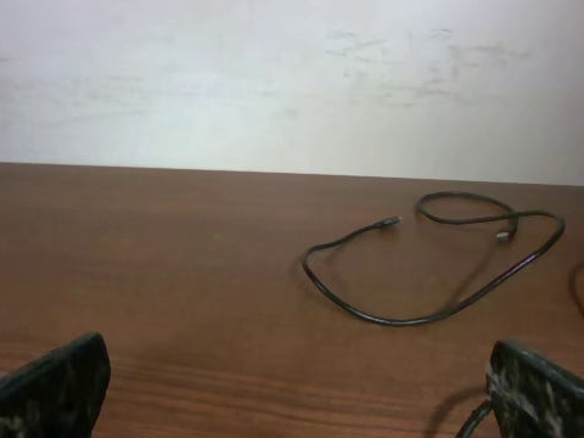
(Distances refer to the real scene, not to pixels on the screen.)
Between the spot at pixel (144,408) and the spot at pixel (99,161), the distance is 51.1 cm.
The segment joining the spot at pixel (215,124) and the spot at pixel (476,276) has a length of 42.6 cm.
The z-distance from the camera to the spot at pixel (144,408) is 27.7 cm.
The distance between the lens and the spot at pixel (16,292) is 39.2 cm.
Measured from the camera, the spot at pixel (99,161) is 67.5 cm away.
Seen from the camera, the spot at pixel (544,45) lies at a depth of 49.7 cm.
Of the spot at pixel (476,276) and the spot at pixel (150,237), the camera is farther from the spot at pixel (150,237).
